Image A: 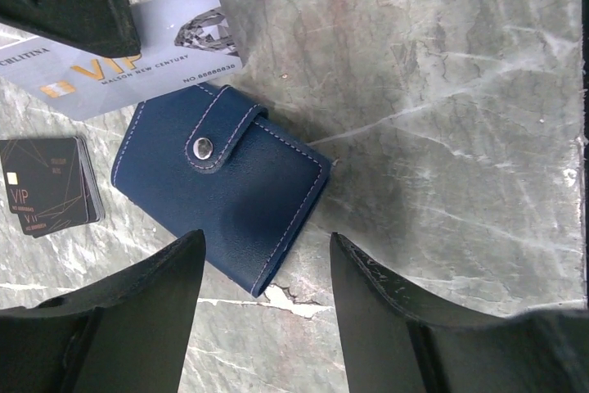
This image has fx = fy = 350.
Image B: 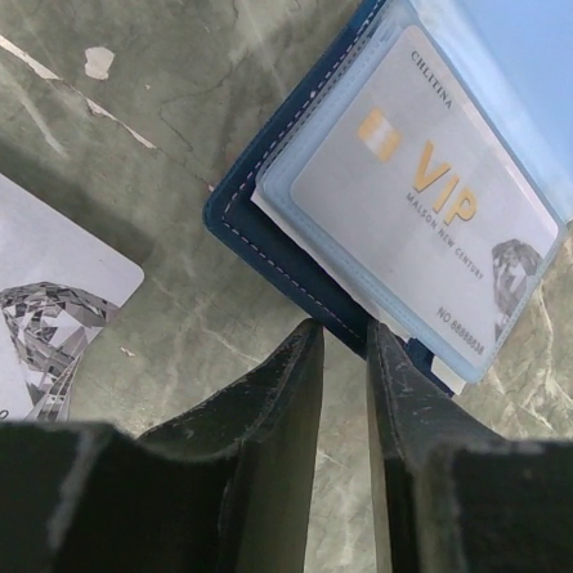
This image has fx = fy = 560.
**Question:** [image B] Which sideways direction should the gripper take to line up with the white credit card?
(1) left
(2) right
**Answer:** (2) right

